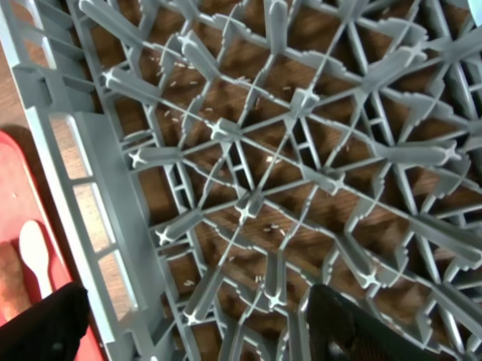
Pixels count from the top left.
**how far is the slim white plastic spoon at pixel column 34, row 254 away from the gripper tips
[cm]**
29.1 cm

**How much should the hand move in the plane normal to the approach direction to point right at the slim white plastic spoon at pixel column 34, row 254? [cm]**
left: 16.6 cm, down: 13.6 cm

